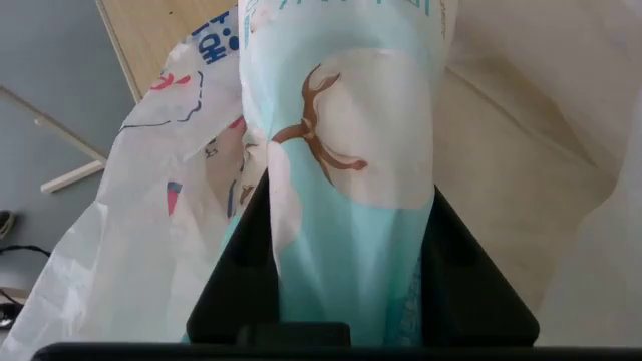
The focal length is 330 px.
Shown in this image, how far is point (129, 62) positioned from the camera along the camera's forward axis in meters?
0.255

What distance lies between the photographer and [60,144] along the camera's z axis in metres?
1.444

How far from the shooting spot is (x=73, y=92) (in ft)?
5.146

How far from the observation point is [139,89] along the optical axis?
0.797 feet

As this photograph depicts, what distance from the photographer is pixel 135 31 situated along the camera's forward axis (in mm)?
267

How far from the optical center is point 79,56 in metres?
1.665
